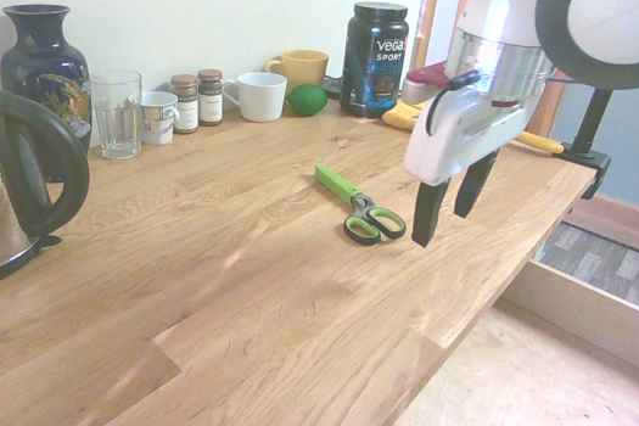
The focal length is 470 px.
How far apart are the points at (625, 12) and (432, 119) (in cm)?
15.3
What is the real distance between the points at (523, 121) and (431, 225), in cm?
16.0
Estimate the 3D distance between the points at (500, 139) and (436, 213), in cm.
10.6
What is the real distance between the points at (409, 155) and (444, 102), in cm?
5.8
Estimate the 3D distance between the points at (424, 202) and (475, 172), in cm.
9.6
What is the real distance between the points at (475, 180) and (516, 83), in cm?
16.0
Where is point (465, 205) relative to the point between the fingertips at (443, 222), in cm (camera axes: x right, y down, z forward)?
3.3, -1.8, 1.7
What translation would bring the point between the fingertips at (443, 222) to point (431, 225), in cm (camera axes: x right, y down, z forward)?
-3.1, -0.3, -4.8
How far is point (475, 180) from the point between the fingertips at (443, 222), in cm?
6.0
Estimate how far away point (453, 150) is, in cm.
41.8
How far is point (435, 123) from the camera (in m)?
0.403
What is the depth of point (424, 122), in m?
0.413
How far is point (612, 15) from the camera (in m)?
0.274
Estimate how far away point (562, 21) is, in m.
0.295
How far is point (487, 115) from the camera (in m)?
0.444
